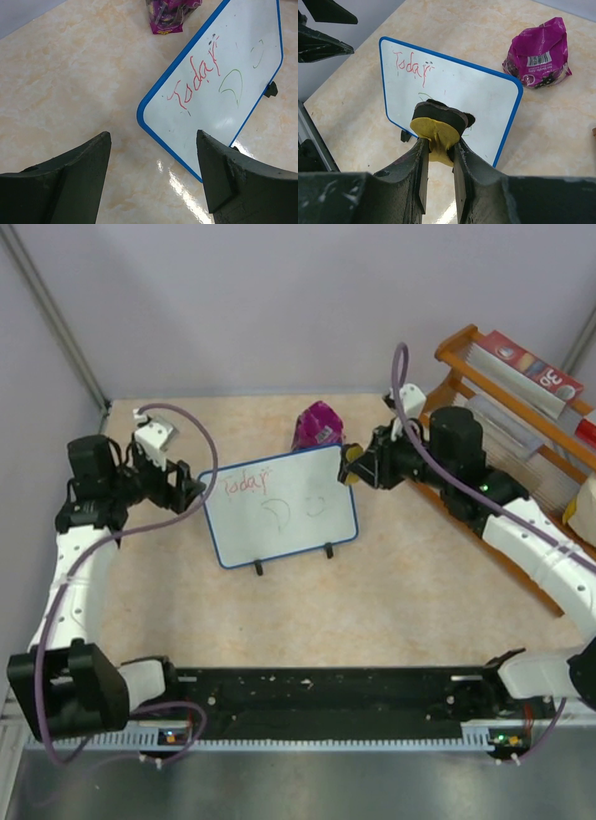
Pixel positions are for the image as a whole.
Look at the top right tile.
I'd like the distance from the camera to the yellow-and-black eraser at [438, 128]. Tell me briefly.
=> 4.6 inches from the camera.
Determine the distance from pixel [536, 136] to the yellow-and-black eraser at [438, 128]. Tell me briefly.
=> Looks like 12.7 inches.
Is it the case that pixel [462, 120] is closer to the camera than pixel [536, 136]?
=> yes
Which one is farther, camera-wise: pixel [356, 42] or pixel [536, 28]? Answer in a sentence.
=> My answer is pixel [356, 42].
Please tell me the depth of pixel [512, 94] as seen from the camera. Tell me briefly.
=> 10.0 inches or so.
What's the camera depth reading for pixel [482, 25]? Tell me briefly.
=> 20.5 inches, roughly.
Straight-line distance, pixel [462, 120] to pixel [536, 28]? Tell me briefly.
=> 12.9 inches
